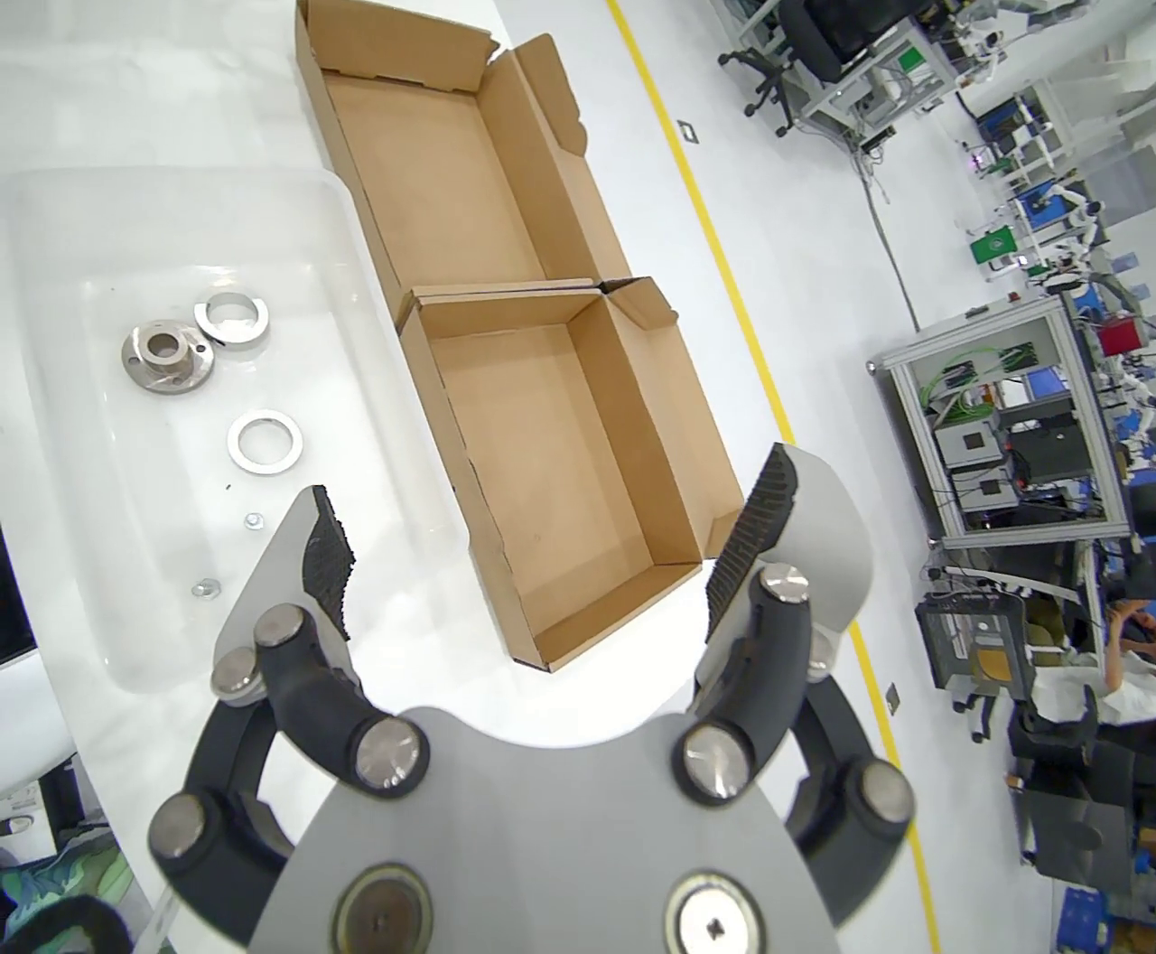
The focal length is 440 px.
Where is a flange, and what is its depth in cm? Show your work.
Location: (169, 360)
Edges: (167, 321), (167, 395)
Span in pixels = 395 − 321 = 74 px
Physical span ≈ 5.3 cm
Distance from the camera = focal length × physical span ÷ span in pixels = 440 × 5.3 ÷ 74 = 31.5 cm
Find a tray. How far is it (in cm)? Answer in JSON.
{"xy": [83, 541], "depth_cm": 27.0}
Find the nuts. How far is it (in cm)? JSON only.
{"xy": [255, 517], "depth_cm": 32.2}
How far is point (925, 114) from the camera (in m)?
4.479
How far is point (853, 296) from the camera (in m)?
2.704
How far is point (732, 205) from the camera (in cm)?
218.8
